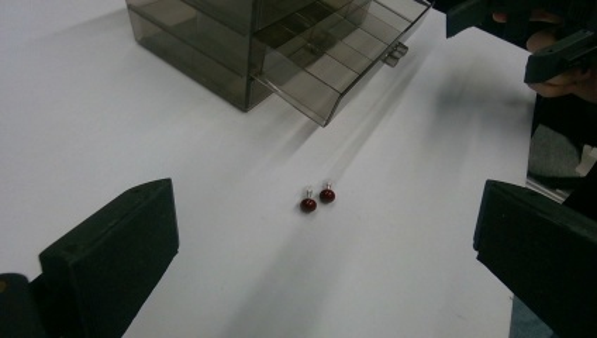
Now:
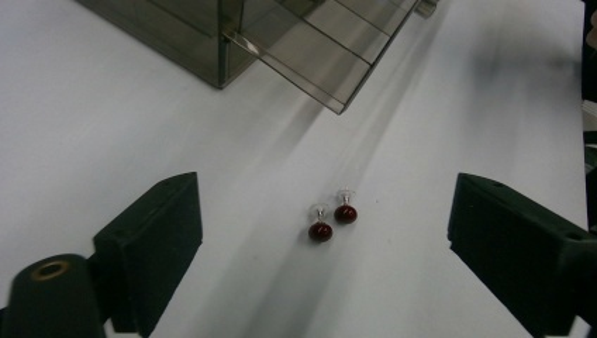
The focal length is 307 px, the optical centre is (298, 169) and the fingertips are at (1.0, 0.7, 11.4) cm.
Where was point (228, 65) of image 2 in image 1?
[252, 96]
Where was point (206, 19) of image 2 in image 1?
[239, 65]
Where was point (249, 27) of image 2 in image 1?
[267, 71]
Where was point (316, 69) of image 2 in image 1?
[314, 101]
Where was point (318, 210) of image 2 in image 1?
[308, 190]
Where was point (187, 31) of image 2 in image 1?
[226, 73]
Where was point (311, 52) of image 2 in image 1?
[311, 91]
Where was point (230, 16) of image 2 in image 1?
[255, 63]
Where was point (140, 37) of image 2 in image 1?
[192, 76]
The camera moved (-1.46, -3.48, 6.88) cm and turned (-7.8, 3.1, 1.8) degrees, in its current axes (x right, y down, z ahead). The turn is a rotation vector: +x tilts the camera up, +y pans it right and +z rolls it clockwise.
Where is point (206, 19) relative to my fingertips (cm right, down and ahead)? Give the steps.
Same point in image 1: (239, 65)
Lens distortion: small
Without the rotation = (239, 65) rotated by (7.8, -3.1, -1.8) degrees = (213, 16)
Disparity in x = 213 − 206 = 7 px, too small to triangulate
Depth ≈ 14.3 cm
Right of the camera = (x − centre x) × depth / focal length = (206 − 298) × 14.3 / 307 = -4.3 cm
Down from the camera = (y − centre y) × depth / focal length = (19 − 169) × 14.3 / 307 = -7.0 cm
From the fingertips = (right, down, depth) − fingertips = (-4.3, -7.0, 14.3) − (1.0, 0.7, 11.4) = (-5.3, -7.7, 2.9) cm
If I closed now, would that point be between the fingertips? no
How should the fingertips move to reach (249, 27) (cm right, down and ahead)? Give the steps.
Same point in image 1: (267, 71)
Lens distortion: small
Without the rotation = (267, 71) rotated by (7.8, -3.1, -1.8) degrees = (244, 23)
Disparity in x = 244 − 249 = -5 px, too small to triangulate
Depth ≈ 14.4 cm
Right of the camera = (x − centre x) × depth / focal length = (249 − 298) × 14.4 / 307 = -2.3 cm
Down from the camera = (y − centre y) × depth / focal length = (27 − 169) × 14.4 / 307 = -6.7 cm
From the fingertips = (right, down, depth) − fingertips = (-2.3, -6.7, 14.4) − (1.0, 0.7, 11.4) = (-3.3, -7.4, 3.0) cm
If I closed now, would that point be between the fingertips? no
